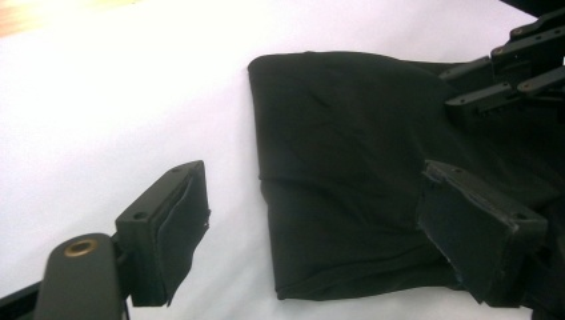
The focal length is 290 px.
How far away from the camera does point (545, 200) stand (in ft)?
0.668

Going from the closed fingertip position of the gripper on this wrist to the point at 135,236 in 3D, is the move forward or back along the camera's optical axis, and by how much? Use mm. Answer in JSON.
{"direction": "back", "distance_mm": 49}

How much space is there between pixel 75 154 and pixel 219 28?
0.162 meters

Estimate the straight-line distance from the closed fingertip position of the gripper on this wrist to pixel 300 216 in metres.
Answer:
0.069

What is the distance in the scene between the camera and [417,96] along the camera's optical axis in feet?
0.809

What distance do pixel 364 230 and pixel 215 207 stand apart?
92 mm

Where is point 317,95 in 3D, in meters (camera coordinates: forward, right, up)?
(0.234, 0.028, 0.052)

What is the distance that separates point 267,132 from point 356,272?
0.108 metres

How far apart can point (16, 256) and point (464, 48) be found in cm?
40.6

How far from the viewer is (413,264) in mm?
167

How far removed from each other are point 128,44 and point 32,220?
0.499 ft

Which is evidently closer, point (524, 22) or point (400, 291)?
point (400, 291)

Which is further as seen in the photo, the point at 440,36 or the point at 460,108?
the point at 440,36

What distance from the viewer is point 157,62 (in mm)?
231

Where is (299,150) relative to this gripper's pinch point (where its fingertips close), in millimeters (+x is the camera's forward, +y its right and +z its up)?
(89, 2, 15)

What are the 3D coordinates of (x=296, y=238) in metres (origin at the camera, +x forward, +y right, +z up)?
(0.169, 0.008, -0.045)

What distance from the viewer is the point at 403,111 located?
0.783 feet

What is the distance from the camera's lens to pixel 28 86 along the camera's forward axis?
0.200 m

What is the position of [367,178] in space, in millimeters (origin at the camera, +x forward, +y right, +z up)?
(199, 58, -12)

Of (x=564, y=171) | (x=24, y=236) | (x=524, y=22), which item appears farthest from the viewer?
(x=524, y=22)

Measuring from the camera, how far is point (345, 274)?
159 millimetres

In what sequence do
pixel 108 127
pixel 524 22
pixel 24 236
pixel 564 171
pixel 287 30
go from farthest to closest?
pixel 524 22 → pixel 287 30 → pixel 564 171 → pixel 108 127 → pixel 24 236

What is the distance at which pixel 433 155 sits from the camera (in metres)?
0.218

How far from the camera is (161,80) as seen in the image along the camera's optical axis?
221mm

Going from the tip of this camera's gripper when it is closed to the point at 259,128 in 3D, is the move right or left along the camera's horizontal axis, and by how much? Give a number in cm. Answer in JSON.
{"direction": "left", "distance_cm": 2.6}

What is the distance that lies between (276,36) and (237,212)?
179mm

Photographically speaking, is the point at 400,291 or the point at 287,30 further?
the point at 287,30
